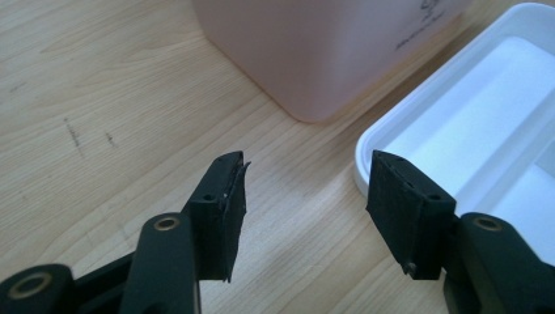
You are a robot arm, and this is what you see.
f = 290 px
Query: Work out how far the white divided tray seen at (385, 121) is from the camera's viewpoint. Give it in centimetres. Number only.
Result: 17.5
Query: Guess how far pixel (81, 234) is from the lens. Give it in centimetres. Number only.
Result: 17.7
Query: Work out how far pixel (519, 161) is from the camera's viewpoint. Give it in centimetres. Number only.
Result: 19.4
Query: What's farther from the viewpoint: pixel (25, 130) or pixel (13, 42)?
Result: pixel (13, 42)
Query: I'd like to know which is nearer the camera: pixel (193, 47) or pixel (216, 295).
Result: pixel (216, 295)
